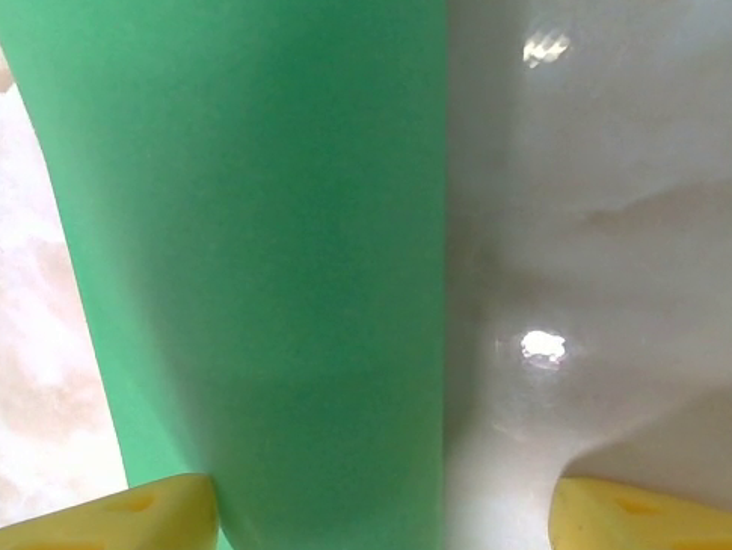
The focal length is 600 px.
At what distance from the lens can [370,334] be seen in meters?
0.077

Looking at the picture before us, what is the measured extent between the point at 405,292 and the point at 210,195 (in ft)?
0.089

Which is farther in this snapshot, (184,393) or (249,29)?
(184,393)

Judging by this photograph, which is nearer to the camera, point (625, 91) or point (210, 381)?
point (625, 91)

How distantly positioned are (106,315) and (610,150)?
0.082m

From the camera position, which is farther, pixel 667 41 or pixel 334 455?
pixel 334 455

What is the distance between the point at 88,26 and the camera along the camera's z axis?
0.072m

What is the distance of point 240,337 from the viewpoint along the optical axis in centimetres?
8.0

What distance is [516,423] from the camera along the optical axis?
0.285 ft

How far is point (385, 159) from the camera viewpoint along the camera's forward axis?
2.72 inches

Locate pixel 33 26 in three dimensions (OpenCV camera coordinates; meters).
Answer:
(-0.043, -0.032, 0.078)

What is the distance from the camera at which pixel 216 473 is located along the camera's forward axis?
3.63 inches

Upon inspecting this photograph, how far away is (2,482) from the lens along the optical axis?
0.175 m

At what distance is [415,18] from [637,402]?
0.056 metres

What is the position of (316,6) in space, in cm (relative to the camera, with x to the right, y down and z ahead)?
(-0.5, -2.8, 6.2)

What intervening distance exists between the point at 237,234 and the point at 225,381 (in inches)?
0.88

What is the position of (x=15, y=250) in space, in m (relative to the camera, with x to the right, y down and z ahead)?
(-0.074, -0.005, 0.127)

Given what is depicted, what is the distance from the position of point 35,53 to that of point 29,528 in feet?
0.201

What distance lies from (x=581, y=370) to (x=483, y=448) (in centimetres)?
2.2

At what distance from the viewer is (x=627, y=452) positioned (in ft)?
0.264

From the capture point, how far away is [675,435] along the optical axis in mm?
76
